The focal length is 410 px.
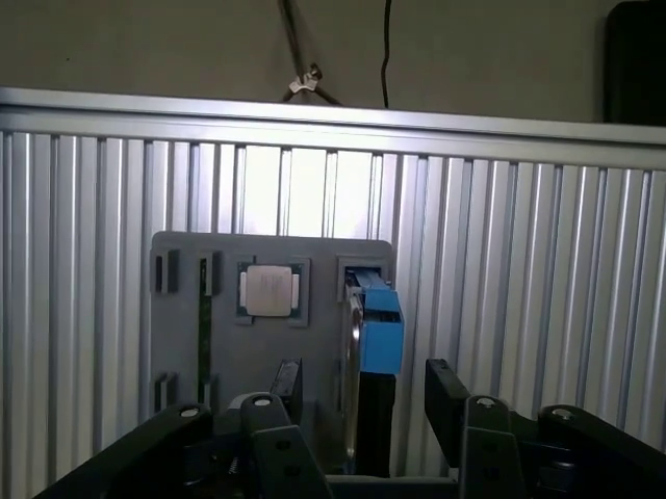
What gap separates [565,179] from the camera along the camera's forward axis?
358mm

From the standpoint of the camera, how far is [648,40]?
1056mm

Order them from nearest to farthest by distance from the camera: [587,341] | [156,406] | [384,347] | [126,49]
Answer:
[384,347]
[156,406]
[587,341]
[126,49]

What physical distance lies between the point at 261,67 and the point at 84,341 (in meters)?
0.960

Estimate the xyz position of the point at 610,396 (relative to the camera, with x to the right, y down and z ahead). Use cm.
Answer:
(25.3, 13.0, 37.2)

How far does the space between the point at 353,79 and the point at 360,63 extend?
4.7cm

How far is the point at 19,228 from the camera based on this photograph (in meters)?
0.355

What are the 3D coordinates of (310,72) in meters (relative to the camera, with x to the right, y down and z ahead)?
(-0.048, -0.375, 0.841)

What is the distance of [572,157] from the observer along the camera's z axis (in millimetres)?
357

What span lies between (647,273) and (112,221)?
47.7cm

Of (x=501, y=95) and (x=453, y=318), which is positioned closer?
(x=453, y=318)

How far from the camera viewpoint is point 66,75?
3.700ft

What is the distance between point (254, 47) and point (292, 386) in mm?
1181

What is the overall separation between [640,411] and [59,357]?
0.529m

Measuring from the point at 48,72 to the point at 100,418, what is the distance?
1.158m

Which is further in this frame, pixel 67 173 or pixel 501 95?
pixel 501 95

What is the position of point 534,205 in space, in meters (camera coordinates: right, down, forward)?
(0.177, -0.043, 0.360)

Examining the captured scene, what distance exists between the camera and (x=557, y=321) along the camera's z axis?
367 millimetres

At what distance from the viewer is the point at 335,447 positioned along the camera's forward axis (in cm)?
36.5

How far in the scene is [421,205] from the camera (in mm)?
359

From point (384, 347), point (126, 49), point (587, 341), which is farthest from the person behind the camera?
point (126, 49)

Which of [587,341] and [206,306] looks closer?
[206,306]

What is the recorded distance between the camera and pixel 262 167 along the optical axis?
0.353 meters
